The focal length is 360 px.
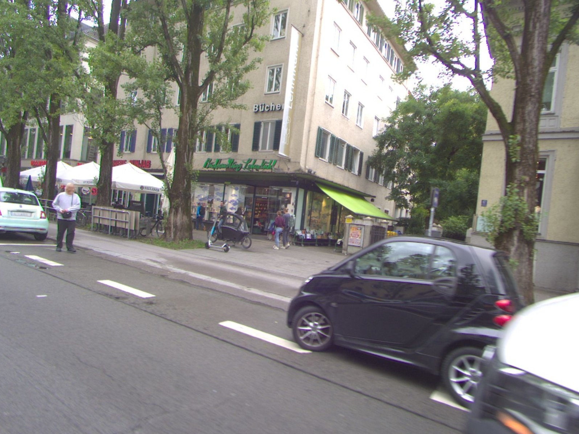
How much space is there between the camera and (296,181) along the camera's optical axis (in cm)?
1870

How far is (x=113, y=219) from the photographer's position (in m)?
14.9

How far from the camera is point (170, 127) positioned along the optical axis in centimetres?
2563

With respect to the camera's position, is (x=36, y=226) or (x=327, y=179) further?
(x=327, y=179)

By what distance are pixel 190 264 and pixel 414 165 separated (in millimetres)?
16505

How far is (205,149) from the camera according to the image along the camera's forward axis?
23.8 metres

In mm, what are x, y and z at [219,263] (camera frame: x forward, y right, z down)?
(10512, -2021, 1320)

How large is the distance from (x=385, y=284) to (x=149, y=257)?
26.9ft

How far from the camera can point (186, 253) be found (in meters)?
11.9

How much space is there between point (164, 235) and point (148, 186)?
6.45 m

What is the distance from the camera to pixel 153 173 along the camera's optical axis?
80.6ft

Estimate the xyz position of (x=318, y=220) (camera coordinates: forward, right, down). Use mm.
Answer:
(21404, 1762, 224)

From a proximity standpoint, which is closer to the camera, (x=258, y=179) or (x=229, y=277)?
(x=229, y=277)

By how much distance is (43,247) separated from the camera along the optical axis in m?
10.5

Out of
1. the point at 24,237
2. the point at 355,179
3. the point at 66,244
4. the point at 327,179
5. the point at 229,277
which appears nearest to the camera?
the point at 229,277

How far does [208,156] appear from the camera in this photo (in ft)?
76.3

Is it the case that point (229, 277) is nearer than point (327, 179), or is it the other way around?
point (229, 277)

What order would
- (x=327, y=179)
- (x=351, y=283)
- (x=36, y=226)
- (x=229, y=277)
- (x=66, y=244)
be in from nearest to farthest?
(x=351, y=283), (x=229, y=277), (x=66, y=244), (x=36, y=226), (x=327, y=179)

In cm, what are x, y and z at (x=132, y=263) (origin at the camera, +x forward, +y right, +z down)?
(941, -403, 114)

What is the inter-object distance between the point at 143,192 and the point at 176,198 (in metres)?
10.5

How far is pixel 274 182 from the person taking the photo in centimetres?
1924

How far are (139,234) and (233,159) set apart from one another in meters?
6.95

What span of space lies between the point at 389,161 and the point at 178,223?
14468mm
